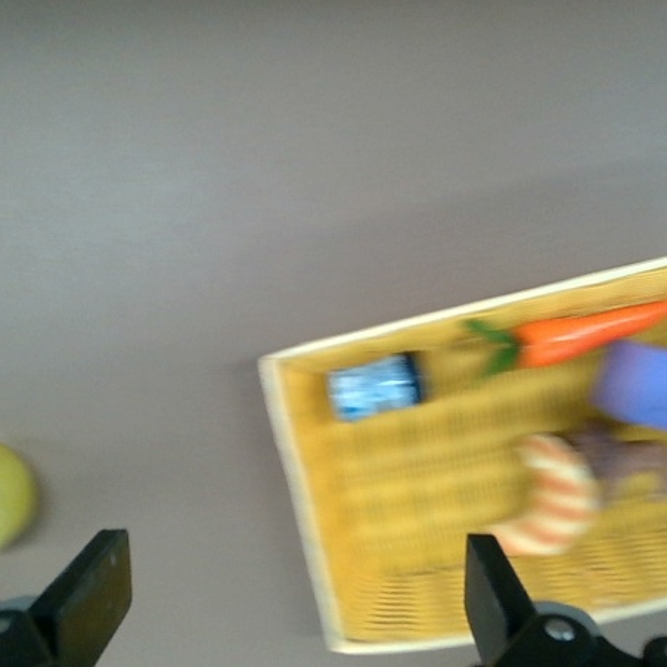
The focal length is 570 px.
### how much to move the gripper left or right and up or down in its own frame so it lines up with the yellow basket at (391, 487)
6.2 cm right / 12.4 cm down

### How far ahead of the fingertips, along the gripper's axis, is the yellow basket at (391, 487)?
36.5 cm

